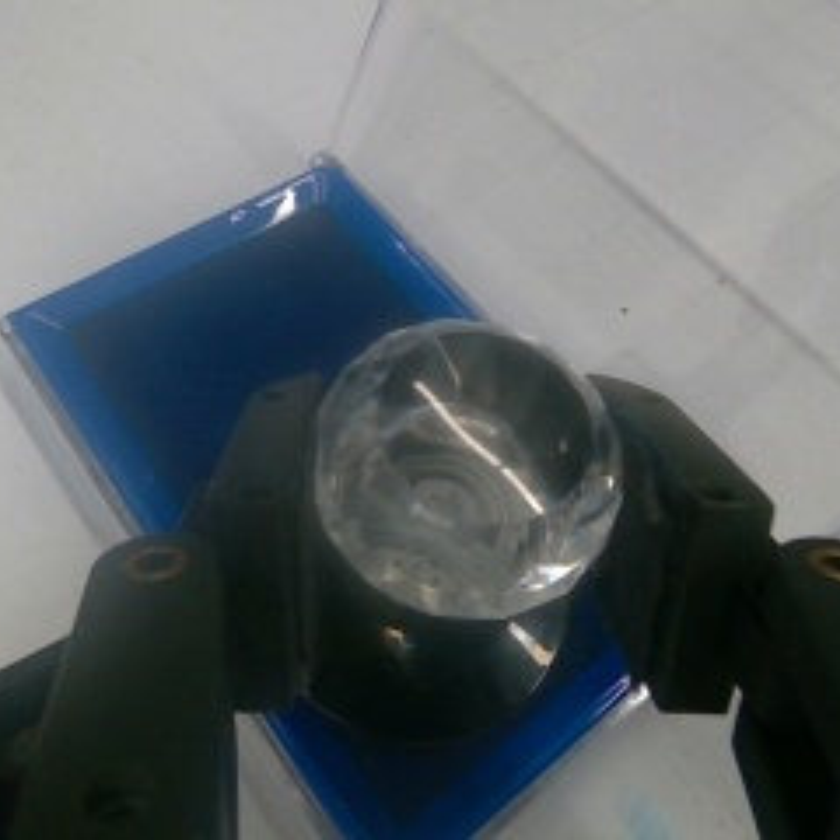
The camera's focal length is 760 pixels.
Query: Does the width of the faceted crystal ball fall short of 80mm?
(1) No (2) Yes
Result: (2)
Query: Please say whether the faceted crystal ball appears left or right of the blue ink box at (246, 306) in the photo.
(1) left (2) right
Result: (2)
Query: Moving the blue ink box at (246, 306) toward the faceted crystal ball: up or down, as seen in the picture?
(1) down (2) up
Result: (1)
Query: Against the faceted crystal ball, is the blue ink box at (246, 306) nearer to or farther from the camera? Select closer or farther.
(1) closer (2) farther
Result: (2)
